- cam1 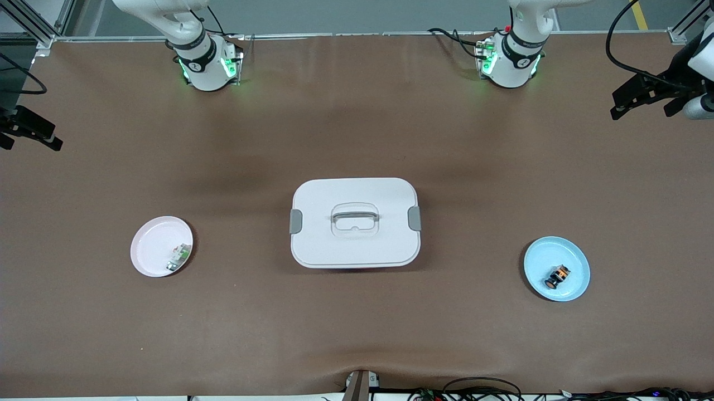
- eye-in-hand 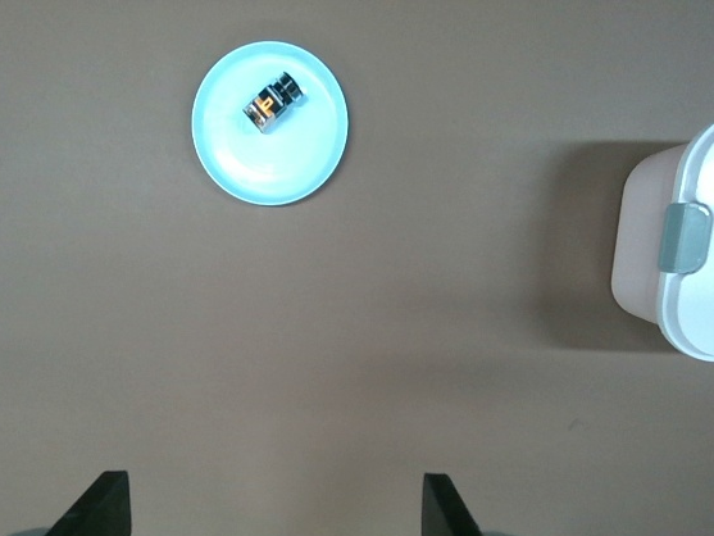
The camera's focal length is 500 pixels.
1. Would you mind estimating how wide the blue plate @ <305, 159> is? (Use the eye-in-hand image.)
0.189 meters.
